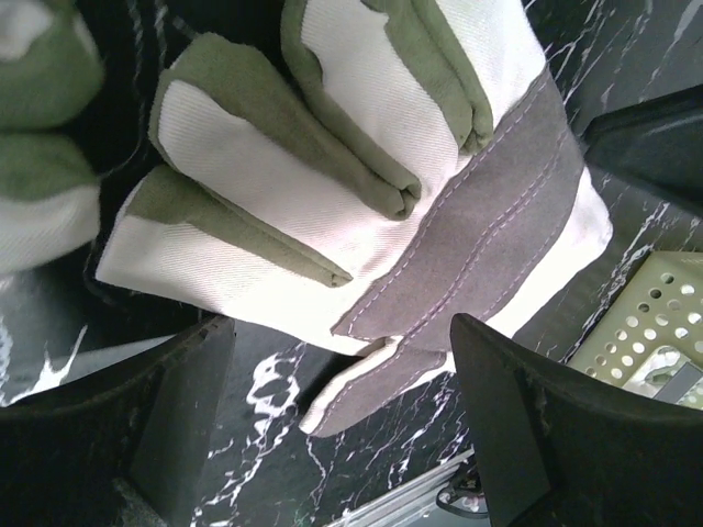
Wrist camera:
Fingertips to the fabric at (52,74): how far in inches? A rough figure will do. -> Roughly 4 inches.
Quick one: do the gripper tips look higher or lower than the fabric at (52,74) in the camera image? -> Lower.
